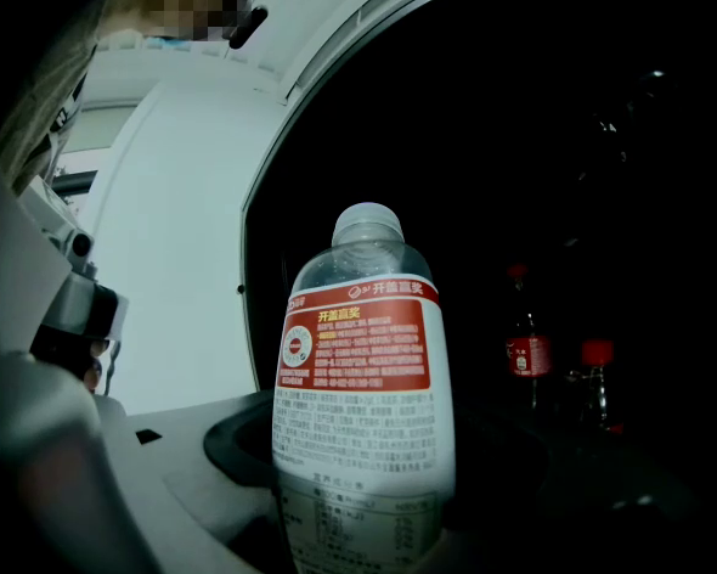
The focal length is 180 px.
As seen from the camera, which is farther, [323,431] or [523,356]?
[523,356]

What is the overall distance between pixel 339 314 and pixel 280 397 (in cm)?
4.4

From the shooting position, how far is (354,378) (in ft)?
0.197

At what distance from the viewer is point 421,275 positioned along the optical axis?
0.075 metres

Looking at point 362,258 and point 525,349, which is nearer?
point 362,258

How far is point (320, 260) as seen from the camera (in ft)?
0.303

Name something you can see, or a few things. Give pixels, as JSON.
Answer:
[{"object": "water bottle", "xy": [365, 408]}]

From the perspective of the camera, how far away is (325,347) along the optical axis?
6.9cm

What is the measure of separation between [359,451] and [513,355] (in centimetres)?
20.5

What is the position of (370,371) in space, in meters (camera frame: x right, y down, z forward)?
(0.004, 0.029, 0.059)

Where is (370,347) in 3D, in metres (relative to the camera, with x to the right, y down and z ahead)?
(0.004, 0.021, 0.063)

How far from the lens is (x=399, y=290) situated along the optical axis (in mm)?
69

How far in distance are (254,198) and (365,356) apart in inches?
7.33

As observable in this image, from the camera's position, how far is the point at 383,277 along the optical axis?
0.074 m

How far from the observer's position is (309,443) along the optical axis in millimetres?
52

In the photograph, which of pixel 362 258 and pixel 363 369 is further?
pixel 362 258

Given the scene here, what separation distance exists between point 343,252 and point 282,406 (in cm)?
7.4

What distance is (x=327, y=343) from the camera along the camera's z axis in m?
0.069
